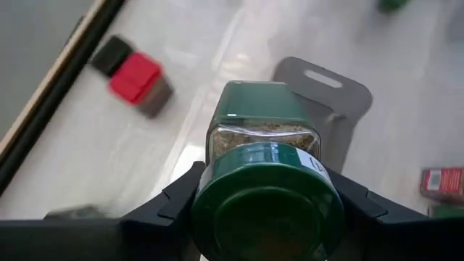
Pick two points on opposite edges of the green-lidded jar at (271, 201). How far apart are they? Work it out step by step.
Real span ≈ 4.0 cm
Opposite edges: (193, 201), (341, 201)
Span in the image = 341 - 193 = 148 px
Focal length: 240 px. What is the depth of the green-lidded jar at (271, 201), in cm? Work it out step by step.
Distance from the camera = focal length × real span / span in the image = 240 × 4.0 / 148 = 6.5 cm
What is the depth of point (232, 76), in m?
0.40
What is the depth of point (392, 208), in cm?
6.3
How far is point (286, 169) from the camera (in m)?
0.06
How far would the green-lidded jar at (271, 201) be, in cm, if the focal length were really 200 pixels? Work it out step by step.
Distance from the camera = focal length × real span / span in the image = 200 × 4.0 / 148 = 5.4 cm
